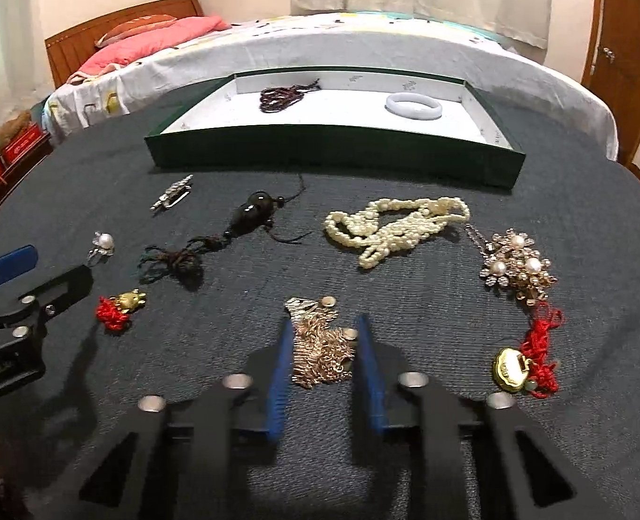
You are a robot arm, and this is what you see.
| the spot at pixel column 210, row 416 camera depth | 2.5 inches |
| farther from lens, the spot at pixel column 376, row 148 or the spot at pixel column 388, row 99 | the spot at pixel column 388, row 99 |
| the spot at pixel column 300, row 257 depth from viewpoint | 6.2 inches |
